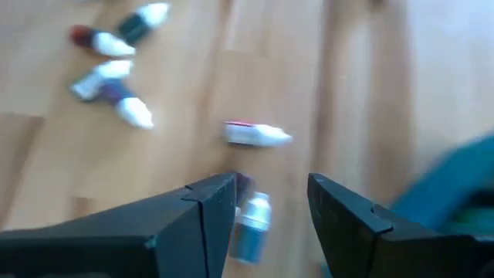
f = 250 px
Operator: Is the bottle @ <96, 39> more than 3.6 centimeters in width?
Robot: no
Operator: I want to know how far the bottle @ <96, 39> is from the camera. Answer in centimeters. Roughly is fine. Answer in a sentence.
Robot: Looking through the camera, the bottle @ <96, 39> is about 21 centimeters away.
